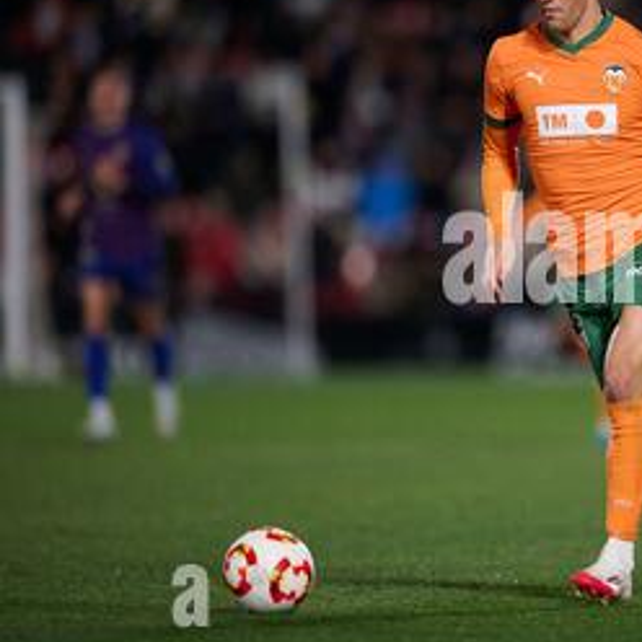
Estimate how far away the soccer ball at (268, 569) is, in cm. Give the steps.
Opposite edges: (221, 570), (316, 570)
Real size ~ 32.3 cm
Apparent size = 316 - 221 = 95 px
Focal length ~ 4660 px
Distance = focal length * real size / apparent size = 4660 * 32.3 / 95 = 1584.4 cm
